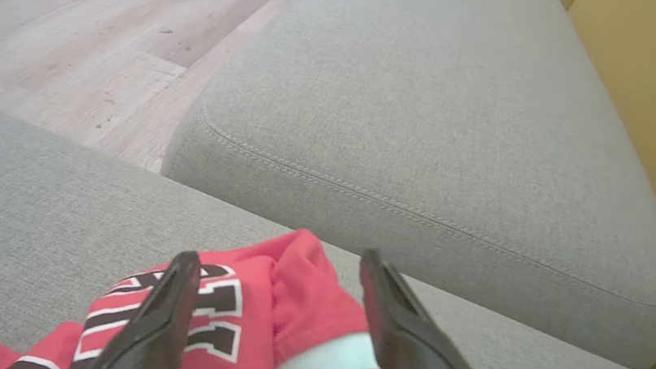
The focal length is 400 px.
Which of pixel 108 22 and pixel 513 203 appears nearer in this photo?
pixel 513 203

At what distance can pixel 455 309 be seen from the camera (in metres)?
0.278

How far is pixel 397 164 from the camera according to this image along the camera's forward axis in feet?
1.297

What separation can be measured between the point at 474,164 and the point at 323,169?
15.0cm

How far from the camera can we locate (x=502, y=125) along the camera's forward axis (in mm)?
470

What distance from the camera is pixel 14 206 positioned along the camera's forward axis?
0.214m

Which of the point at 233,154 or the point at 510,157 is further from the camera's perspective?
the point at 510,157

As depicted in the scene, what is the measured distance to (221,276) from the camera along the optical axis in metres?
0.122

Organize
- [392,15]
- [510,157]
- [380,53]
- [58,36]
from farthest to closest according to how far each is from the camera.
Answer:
1. [58,36]
2. [392,15]
3. [380,53]
4. [510,157]

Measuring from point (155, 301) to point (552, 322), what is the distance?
0.406 m

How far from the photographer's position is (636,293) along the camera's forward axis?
38.6cm

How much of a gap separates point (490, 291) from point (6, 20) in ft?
4.311

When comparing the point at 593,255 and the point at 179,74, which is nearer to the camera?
the point at 593,255

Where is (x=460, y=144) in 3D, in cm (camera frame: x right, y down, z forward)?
(13.1, -3.8, 42.7)

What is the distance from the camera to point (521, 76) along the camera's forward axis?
0.579 m

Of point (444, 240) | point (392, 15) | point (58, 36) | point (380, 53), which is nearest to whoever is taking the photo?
point (444, 240)

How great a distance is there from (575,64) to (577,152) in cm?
30.0

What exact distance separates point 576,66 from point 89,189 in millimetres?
744

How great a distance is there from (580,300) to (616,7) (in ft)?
2.592

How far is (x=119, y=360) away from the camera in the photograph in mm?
63

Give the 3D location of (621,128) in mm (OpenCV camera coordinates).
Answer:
(396, -74, 599)

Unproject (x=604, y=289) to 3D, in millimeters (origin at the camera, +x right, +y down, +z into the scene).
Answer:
(247, 95, 379)

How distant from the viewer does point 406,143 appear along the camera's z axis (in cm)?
41.2
